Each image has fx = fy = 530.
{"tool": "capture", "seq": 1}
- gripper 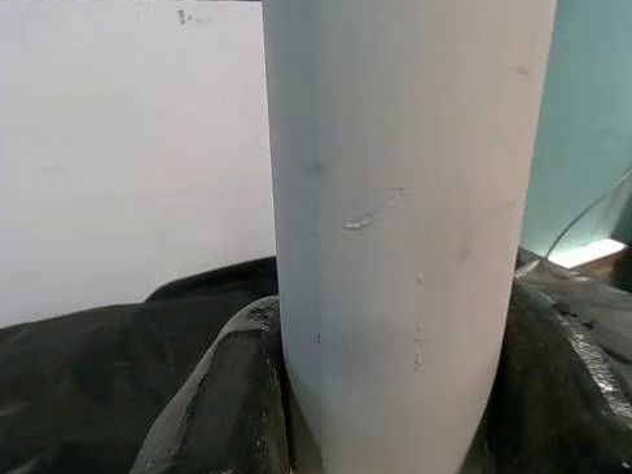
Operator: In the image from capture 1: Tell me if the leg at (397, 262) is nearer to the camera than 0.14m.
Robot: yes
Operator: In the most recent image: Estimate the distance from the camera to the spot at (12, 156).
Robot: about 0.526m
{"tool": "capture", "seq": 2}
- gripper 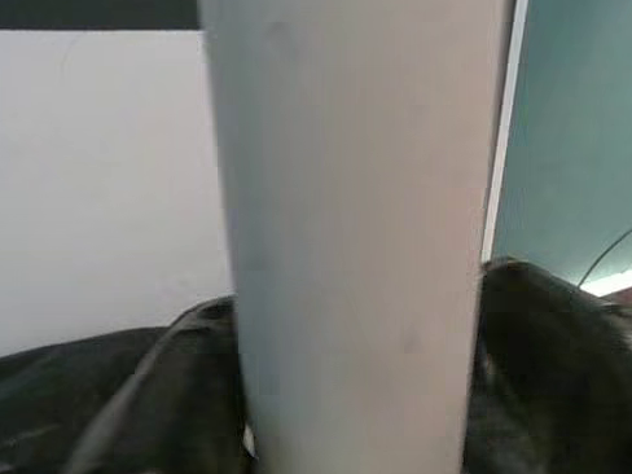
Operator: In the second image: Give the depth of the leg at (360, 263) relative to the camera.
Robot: about 0.064m
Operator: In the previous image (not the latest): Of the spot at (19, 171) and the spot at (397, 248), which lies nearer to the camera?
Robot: the spot at (397, 248)
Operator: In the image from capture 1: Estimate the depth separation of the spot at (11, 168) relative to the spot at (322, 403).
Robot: about 0.457m
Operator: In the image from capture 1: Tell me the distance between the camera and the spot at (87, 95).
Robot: about 0.543m
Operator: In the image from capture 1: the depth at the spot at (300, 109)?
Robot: about 0.062m
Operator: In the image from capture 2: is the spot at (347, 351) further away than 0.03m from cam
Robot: yes
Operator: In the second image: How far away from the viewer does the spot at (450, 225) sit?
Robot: about 0.063m
